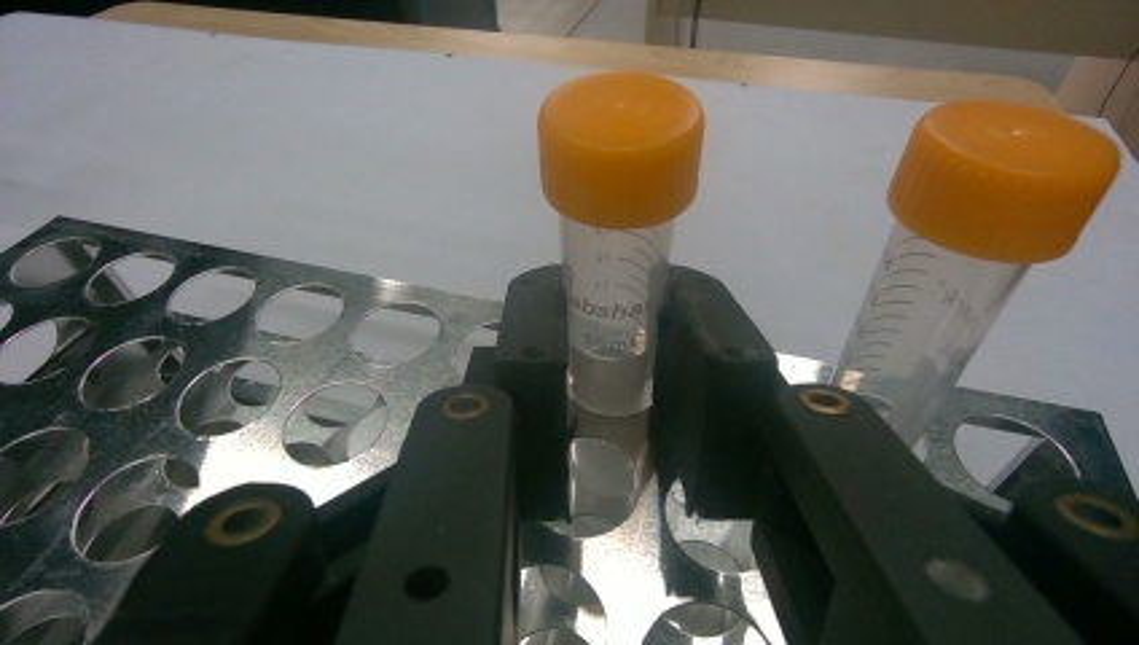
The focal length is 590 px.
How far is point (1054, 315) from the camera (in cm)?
22.4
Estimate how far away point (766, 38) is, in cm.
189.5
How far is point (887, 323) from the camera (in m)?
0.085
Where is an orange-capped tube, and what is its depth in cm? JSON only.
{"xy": [619, 116], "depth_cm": 7.0}
